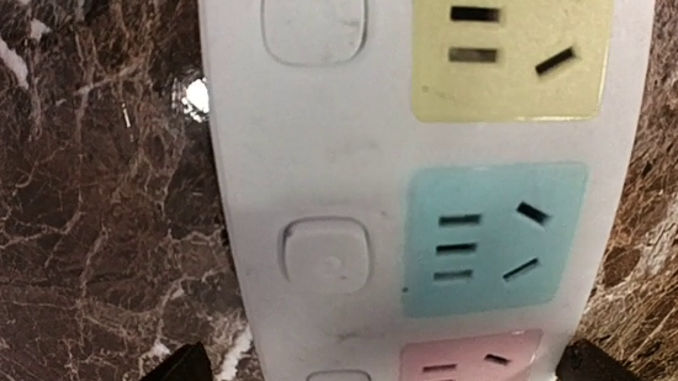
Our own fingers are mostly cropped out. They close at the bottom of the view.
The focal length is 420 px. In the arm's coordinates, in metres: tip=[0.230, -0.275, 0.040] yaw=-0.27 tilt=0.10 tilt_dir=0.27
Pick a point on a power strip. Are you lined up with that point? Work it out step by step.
Power strip: at (425, 98)
Where the gripper would land: (391, 373)
Offset right in the picture ≈ 0.006 m
Offset up in the picture ≈ 0.067 m
Picture right, in the arm's axes = (cos(yaw), sin(yaw)) = (cos(-0.27), sin(-0.27)) = (0.964, -0.267)
Picture up, in the arm's axes = (-sin(yaw), cos(yaw)) = (0.267, 0.964)
Move = offset right * picture right + offset up * picture up = 0.006 * (0.964, -0.267) + 0.067 * (0.267, 0.964) = (0.024, 0.063) m
Goal = tip + move = (0.230, -0.275) + (0.024, 0.063) = (0.254, -0.212) m
Distance to move = sqrt(0.024^2 + 0.063^2) = 0.067 m
Lined up (within 0.02 m)? 0.067 >= 0.02, so no
